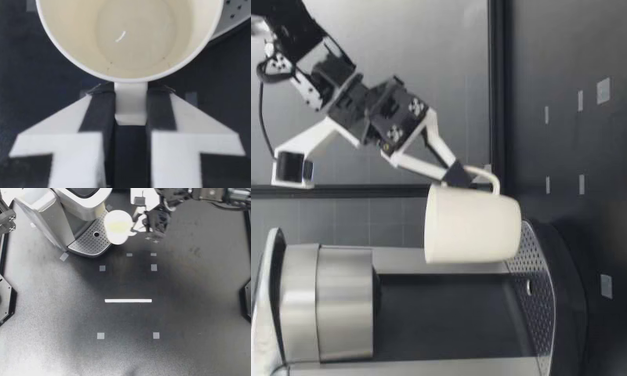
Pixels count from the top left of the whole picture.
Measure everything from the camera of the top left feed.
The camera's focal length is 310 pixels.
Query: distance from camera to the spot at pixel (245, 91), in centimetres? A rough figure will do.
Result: 26 cm
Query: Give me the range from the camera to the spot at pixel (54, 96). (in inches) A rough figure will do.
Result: 11 in
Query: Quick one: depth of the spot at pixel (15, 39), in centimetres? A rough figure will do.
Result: 28 cm
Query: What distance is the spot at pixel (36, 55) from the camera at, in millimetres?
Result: 274 mm
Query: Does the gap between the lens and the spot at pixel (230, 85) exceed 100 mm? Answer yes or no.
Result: Yes
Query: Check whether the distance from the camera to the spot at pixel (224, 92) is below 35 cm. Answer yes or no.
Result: Yes
